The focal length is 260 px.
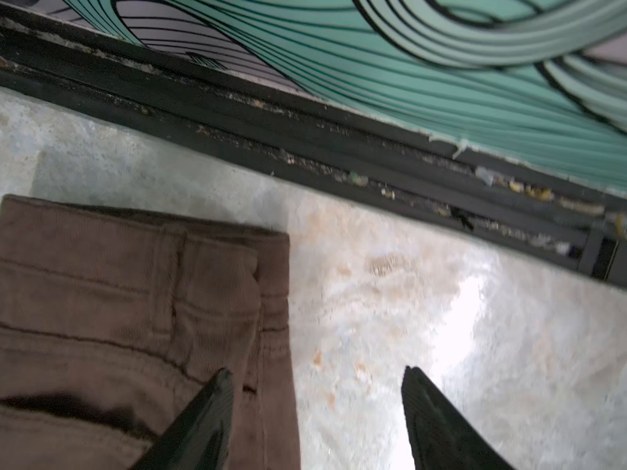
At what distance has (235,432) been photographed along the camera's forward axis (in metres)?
0.152

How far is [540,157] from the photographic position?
0.190 meters

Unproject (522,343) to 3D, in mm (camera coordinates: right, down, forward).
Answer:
(126, 61, 159)

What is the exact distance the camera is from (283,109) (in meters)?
0.225

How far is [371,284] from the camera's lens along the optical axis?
6.55 inches

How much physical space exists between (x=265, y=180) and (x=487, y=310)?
157 millimetres

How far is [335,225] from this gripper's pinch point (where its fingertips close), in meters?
0.092

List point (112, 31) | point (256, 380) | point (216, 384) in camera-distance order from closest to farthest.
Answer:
point (216, 384), point (256, 380), point (112, 31)

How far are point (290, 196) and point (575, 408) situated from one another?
0.209 metres

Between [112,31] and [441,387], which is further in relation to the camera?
[112,31]

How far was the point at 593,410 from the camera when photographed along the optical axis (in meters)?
0.155

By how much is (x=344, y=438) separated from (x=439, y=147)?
20.6 centimetres

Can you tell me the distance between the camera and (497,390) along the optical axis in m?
0.160

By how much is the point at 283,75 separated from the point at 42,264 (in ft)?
0.625

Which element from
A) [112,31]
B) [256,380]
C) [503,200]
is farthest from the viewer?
[112,31]

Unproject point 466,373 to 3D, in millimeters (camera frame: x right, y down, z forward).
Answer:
(94, 79, 162)

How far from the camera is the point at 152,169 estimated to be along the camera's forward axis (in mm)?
179

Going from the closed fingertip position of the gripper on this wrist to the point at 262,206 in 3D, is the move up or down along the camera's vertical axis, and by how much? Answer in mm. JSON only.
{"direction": "up", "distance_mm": 67}

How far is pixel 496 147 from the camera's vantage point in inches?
7.77

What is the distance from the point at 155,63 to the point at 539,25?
271 mm

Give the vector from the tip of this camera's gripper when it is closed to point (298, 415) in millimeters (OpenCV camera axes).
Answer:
(-10, 60, 77)

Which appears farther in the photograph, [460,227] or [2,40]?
[2,40]

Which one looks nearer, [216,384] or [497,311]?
[216,384]

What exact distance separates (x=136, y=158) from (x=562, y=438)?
1.035 feet

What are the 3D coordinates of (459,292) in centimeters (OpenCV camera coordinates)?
(9.0, 3.3, 16.2)

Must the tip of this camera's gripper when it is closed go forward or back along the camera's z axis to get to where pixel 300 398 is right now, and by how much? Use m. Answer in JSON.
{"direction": "forward", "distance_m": 0.077}

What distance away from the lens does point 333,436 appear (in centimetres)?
17.0
